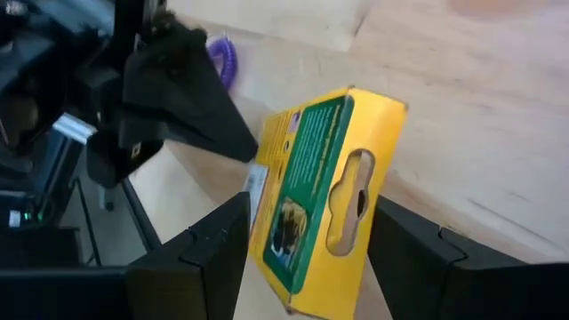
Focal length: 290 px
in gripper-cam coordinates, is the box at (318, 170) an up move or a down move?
Up.
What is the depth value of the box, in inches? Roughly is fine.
Around 4 inches.
